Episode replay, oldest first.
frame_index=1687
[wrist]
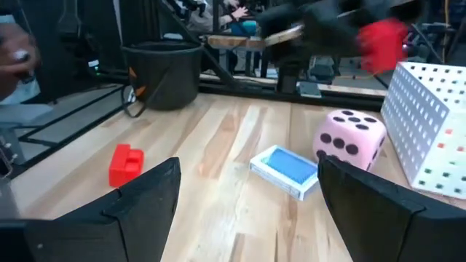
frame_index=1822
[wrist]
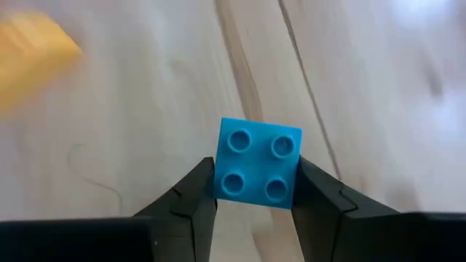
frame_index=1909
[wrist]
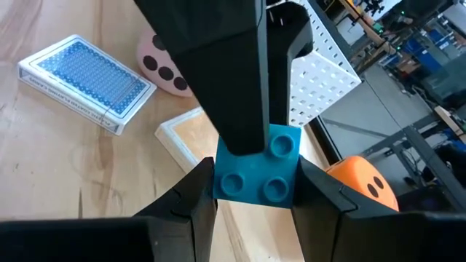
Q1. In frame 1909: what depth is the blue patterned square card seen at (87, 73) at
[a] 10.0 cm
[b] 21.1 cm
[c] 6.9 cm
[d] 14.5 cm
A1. [b] 21.1 cm

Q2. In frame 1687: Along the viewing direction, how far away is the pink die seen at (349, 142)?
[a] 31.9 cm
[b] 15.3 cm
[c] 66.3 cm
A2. [a] 31.9 cm

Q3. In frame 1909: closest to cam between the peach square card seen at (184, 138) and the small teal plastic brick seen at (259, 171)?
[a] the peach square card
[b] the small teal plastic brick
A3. [b] the small teal plastic brick

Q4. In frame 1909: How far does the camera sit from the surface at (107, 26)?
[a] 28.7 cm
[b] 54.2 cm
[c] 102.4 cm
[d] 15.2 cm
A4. [a] 28.7 cm

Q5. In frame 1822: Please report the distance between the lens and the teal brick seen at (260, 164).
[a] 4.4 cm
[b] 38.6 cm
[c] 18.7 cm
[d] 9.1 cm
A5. [d] 9.1 cm

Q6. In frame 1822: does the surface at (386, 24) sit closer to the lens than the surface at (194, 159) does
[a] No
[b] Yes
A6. [a] No

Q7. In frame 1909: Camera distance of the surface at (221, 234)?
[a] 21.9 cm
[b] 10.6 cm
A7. [a] 21.9 cm

